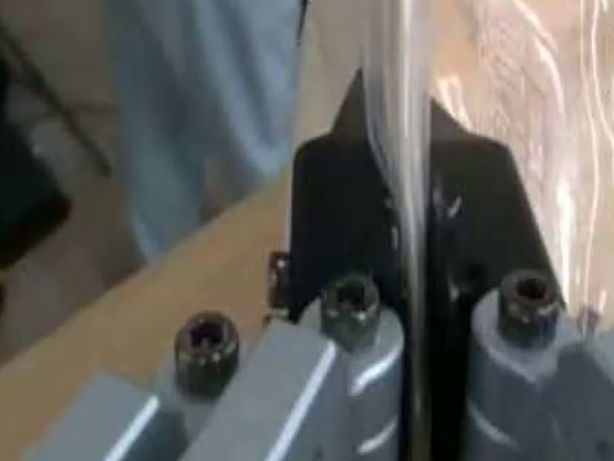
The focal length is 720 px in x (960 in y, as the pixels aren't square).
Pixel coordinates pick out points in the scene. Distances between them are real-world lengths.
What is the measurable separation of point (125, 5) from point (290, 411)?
1.17 metres

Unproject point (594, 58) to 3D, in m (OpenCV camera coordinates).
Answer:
(0.072, -0.033, 0.176)

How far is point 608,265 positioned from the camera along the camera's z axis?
0.583 ft

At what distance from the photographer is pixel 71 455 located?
0.08 metres

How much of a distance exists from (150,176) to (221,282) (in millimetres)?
768

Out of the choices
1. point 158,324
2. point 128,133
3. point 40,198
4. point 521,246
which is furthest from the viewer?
point 40,198

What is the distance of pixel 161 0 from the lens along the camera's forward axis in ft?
3.46

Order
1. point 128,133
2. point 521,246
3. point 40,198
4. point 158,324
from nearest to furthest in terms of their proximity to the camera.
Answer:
point 521,246 → point 158,324 → point 128,133 → point 40,198

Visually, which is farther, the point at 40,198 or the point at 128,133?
the point at 40,198

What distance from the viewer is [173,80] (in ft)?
4.09

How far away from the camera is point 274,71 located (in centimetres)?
111.6

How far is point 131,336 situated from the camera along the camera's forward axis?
0.60 metres

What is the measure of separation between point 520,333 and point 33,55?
2.42m

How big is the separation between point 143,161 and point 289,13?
42.1cm

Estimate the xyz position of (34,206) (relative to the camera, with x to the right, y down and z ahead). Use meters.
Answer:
(-0.665, -0.047, 1.767)

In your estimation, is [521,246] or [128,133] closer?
[521,246]

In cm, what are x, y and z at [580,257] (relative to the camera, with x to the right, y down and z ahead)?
(6.8, 0.5, 17.7)

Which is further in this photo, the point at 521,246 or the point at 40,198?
the point at 40,198

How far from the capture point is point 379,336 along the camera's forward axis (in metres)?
0.10

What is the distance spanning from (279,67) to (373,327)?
40.94 inches

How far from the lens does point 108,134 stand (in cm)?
206.5

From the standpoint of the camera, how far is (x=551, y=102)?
0.17 meters

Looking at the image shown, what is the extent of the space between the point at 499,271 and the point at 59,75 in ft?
7.59
